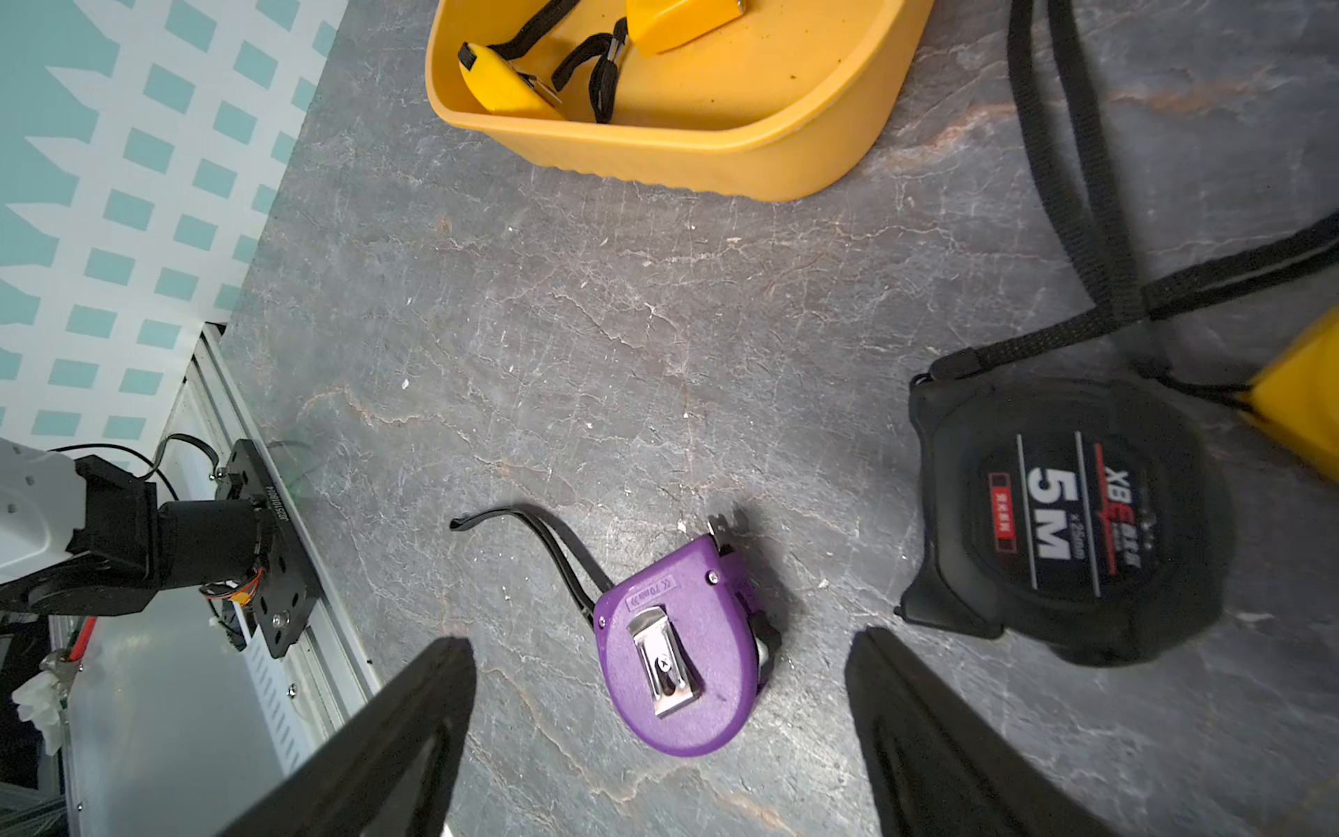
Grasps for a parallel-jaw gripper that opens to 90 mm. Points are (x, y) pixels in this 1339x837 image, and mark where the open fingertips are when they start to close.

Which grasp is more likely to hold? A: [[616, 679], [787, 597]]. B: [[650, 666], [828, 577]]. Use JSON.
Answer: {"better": "A", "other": "finger_hits_object"}

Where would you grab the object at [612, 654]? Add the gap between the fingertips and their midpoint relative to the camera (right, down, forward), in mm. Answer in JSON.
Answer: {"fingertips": [[628, 564], [724, 760]], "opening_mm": 81, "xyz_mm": [6, 101, 203]}

